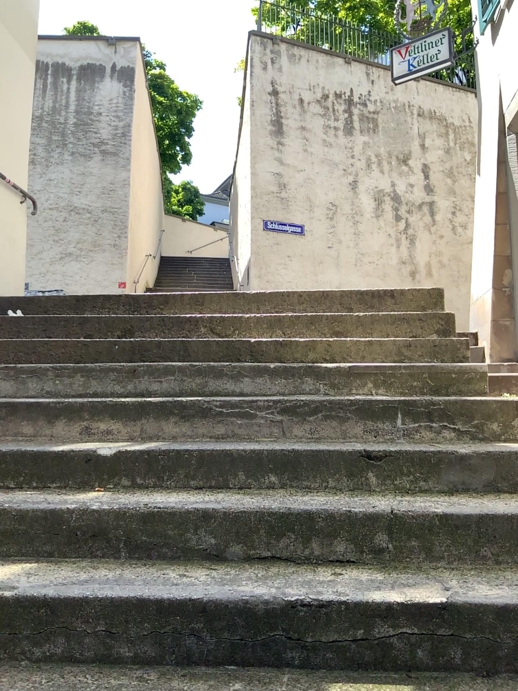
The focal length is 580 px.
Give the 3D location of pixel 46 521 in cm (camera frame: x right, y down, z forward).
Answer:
(-67, 55, 179)

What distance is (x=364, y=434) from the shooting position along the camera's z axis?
2203mm

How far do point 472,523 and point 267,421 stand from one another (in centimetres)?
88

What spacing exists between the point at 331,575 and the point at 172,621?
1.44 feet

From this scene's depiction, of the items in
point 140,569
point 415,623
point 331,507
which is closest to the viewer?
point 415,623

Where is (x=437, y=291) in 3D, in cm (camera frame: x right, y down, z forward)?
(104, -30, 338)

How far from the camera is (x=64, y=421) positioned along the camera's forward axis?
2.38 m

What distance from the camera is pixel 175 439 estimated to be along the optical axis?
2.20 m

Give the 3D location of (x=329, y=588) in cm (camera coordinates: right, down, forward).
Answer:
(17, 62, 146)

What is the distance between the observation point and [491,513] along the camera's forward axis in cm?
174

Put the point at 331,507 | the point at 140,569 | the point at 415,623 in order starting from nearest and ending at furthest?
the point at 415,623 < the point at 140,569 < the point at 331,507

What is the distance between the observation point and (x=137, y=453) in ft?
6.98

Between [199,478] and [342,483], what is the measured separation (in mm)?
496

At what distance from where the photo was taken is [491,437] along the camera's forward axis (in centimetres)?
218

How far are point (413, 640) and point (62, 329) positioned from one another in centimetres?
266

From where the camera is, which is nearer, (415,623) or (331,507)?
(415,623)

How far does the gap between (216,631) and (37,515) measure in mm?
725

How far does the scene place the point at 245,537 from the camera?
174 cm

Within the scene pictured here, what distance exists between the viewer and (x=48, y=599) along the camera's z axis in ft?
4.73

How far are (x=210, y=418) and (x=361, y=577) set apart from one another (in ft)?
3.30

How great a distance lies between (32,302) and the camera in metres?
3.70
